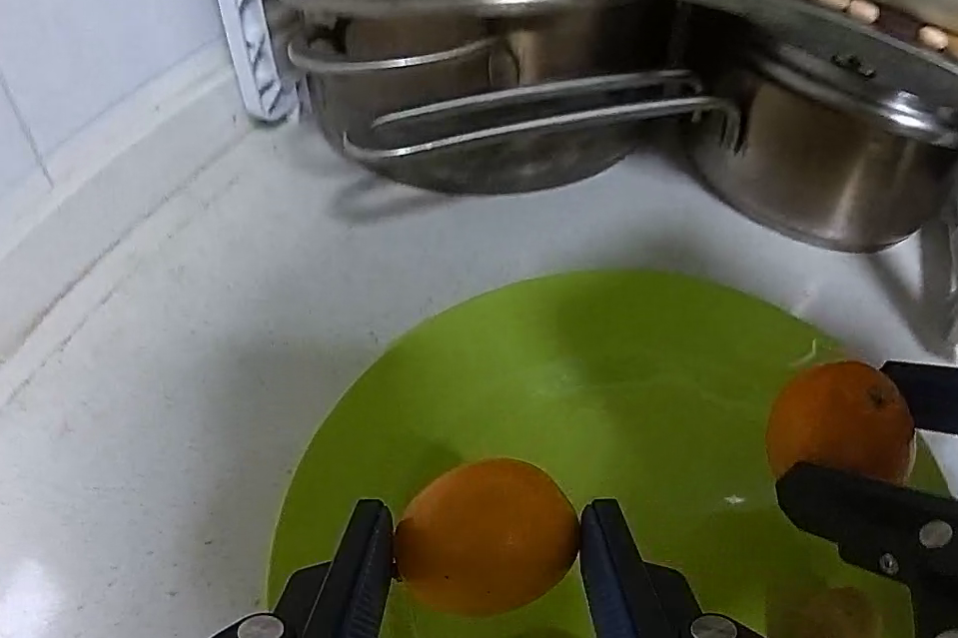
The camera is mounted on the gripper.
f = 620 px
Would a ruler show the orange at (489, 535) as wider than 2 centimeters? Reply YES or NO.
YES
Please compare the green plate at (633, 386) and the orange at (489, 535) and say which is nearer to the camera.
the orange
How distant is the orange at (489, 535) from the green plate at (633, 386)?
12.3 centimeters
